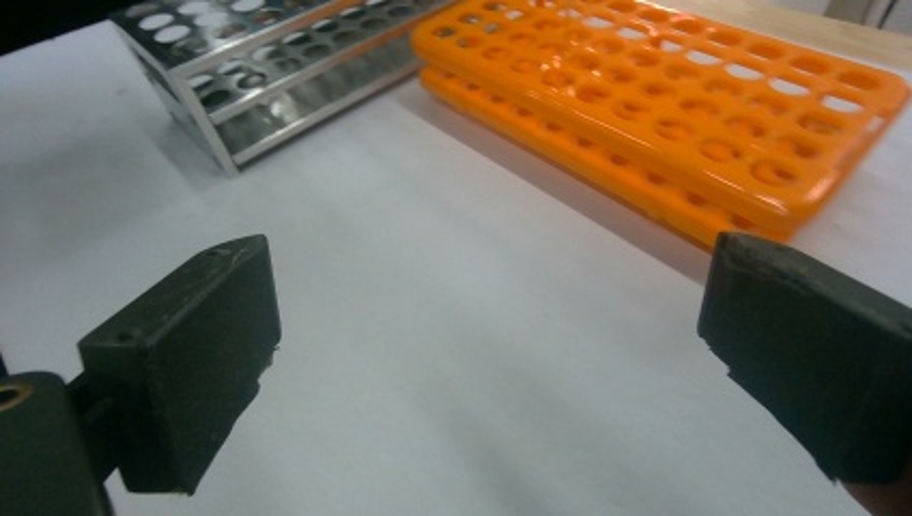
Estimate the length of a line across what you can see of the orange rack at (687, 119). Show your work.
Real span ≈ 23.4 cm
Edge pixels: (414, 48), (848, 175)
Span in pixels = √((848 − 414)² + (175 − 48)²) = 452 px
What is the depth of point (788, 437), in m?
0.172
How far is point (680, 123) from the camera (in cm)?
21.7
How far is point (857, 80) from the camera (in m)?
0.229
